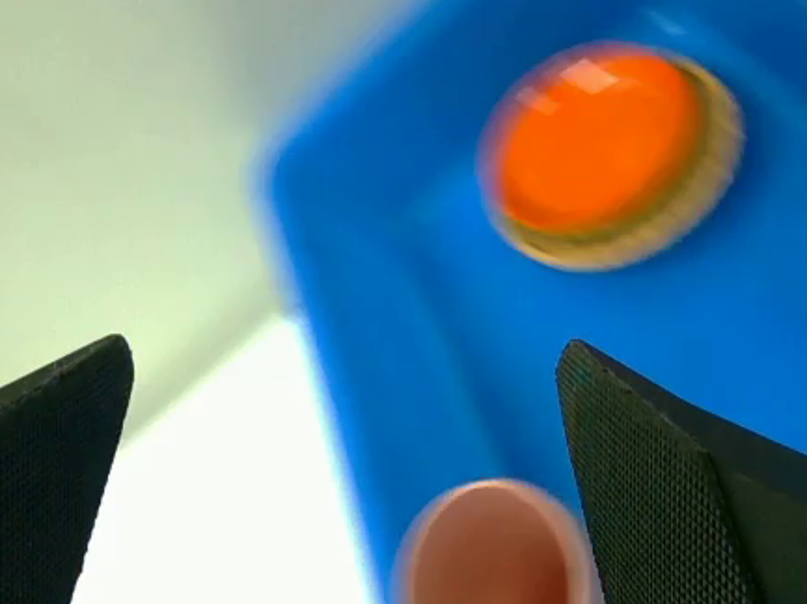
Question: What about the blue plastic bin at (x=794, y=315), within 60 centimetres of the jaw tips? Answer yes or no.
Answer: yes

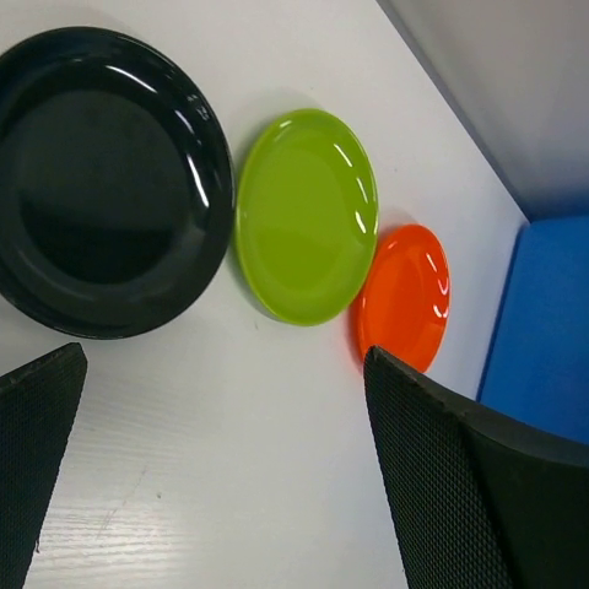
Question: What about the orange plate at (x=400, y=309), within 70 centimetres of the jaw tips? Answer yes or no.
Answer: yes

